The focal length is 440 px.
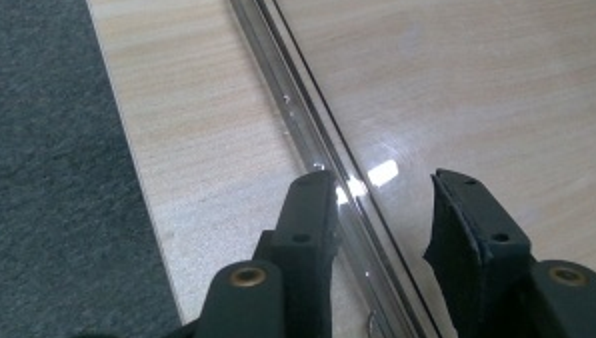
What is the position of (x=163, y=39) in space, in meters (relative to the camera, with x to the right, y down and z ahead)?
(-0.038, -0.037, 0.130)

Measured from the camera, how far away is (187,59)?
0.13m

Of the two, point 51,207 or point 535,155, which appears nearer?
point 535,155

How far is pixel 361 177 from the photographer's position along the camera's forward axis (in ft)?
0.39

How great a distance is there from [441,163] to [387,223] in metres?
0.03

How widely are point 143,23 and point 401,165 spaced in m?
0.09

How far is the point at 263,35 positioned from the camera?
13.4 centimetres

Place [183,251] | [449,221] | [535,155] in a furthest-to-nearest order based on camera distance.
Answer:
[535,155] → [183,251] → [449,221]

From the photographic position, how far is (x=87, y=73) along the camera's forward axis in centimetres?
86.0

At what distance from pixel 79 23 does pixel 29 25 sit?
86 millimetres

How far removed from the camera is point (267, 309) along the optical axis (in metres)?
0.06

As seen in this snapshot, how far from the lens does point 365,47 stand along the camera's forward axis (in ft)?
0.45

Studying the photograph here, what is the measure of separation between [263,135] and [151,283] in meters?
0.67

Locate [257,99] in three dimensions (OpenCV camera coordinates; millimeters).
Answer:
(-11, -20, 125)

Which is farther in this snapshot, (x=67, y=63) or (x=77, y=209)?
(x=67, y=63)

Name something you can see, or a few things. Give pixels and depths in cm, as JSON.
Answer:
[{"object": "lid", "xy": [519, 141], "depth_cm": 12.9}]

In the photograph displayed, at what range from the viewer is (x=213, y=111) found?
12.1cm

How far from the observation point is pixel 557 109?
13.5cm
